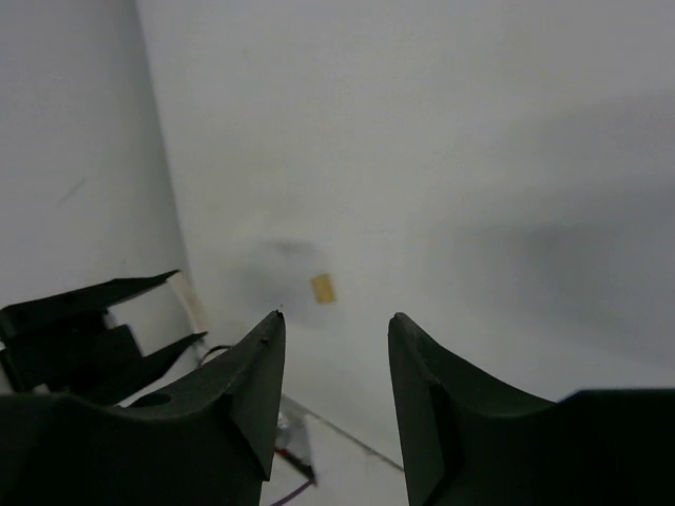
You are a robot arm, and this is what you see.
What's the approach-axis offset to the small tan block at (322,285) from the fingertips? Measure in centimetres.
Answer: 20.3 cm
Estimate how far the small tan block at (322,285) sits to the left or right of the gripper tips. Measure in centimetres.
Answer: left by 2.1 cm
